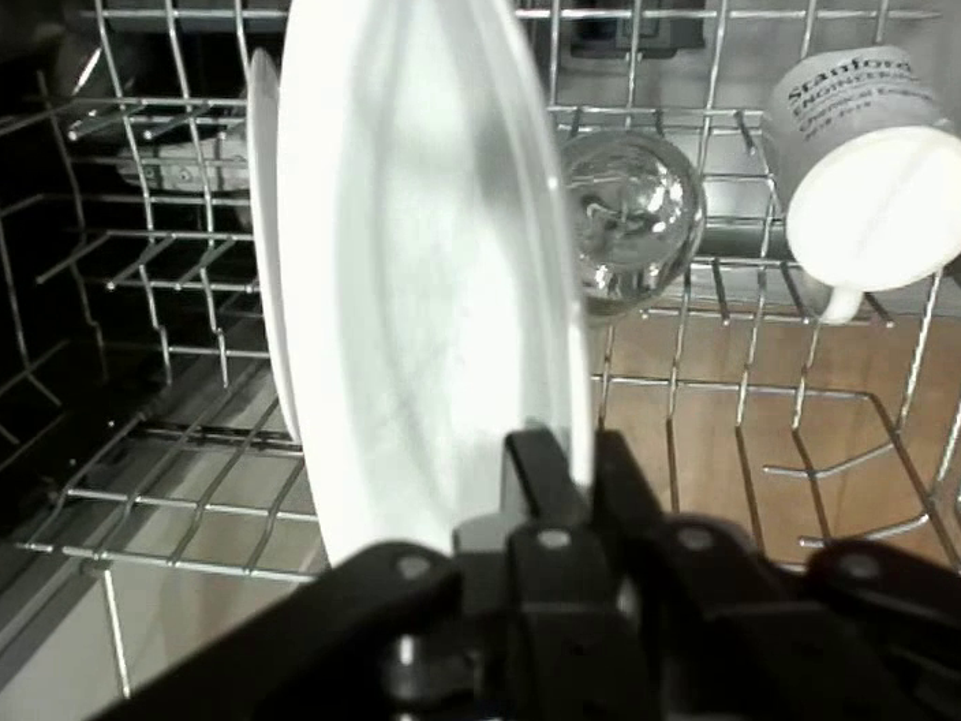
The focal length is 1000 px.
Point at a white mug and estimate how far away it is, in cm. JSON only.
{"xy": [881, 176], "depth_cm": 42.7}
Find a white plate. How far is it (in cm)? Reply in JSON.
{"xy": [432, 297], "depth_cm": 18.9}
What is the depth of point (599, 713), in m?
0.089
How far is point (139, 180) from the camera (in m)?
0.615
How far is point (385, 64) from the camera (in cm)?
18.2
